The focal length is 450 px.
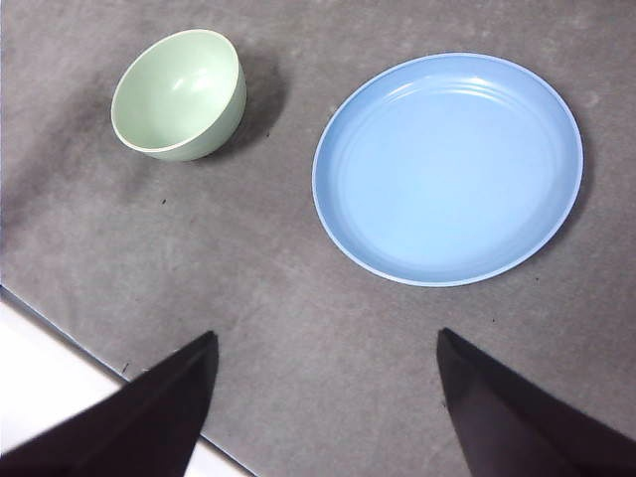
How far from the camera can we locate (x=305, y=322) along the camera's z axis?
0.356m

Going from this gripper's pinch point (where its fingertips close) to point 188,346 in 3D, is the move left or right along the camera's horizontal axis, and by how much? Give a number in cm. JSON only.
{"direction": "left", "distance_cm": 3.5}

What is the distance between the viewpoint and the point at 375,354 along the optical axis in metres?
0.331

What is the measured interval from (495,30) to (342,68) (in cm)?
14.2

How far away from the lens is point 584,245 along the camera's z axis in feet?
1.035

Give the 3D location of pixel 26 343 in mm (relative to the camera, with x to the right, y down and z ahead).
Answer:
(-287, 102, 430)

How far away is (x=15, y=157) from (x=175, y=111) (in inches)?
8.93

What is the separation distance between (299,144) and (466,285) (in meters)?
0.200

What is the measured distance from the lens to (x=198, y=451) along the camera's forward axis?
0.343 metres

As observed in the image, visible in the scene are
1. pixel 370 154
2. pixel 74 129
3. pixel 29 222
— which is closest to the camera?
pixel 370 154

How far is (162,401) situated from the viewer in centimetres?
8.9

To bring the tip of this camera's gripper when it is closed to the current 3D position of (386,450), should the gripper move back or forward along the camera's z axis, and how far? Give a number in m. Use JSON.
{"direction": "forward", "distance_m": 0.183}

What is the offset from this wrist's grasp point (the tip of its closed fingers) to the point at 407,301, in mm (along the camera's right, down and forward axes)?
(61, 19, 216)

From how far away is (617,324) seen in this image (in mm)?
292

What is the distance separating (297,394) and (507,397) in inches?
10.74

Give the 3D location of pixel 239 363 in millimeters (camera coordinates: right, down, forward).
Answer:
(-69, 101, 360)

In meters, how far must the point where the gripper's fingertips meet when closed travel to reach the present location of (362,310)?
0.227

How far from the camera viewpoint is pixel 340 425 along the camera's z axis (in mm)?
320

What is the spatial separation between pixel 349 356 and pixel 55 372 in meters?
0.274

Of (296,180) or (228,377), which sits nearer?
(228,377)

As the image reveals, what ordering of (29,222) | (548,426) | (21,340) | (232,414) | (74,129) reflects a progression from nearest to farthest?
(548,426), (232,414), (21,340), (29,222), (74,129)

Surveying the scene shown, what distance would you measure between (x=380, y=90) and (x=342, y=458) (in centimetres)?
29.7

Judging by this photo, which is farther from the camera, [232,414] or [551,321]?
[232,414]

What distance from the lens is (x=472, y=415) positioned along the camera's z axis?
9.8cm

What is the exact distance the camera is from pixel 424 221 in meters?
0.353

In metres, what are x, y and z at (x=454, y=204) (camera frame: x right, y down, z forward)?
(0.101, -0.026, 0.351)

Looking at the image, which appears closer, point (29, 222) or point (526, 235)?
point (526, 235)
